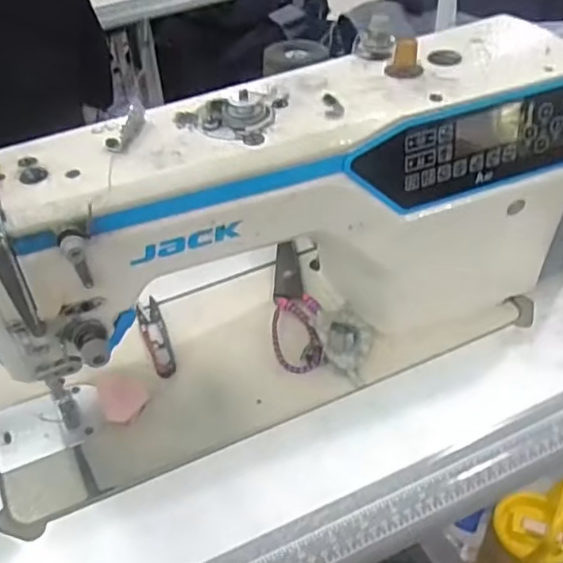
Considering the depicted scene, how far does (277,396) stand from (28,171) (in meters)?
0.26

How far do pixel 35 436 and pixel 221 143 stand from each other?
28.1cm

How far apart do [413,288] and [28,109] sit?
0.74 m

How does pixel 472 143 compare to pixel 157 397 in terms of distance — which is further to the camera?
pixel 157 397

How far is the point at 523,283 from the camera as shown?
58.3 centimetres

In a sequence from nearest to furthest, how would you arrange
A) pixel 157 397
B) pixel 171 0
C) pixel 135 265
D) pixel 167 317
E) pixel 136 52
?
pixel 135 265
pixel 157 397
pixel 167 317
pixel 171 0
pixel 136 52

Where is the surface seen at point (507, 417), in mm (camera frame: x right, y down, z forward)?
(179, 108, 505)

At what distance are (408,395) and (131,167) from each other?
0.965 feet

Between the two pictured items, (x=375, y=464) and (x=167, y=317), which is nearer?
(x=375, y=464)

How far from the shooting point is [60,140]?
0.40m

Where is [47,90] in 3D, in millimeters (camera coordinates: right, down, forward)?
(-372, -302, 993)

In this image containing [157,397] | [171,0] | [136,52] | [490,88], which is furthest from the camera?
[136,52]

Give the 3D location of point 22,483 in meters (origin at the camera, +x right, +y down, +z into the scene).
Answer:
(-0.196, 0.154, 0.458)

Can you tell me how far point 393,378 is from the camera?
0.53 m

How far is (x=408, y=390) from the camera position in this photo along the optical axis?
526mm

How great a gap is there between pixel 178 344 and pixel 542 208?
1.050 ft

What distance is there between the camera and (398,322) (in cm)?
54.6

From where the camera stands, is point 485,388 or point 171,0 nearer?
point 485,388

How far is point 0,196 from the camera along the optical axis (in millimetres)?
347

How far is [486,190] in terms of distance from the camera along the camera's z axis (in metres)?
0.47

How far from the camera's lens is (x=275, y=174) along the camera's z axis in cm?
39.8

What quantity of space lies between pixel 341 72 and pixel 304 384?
0.794ft

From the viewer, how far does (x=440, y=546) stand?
3.381 feet
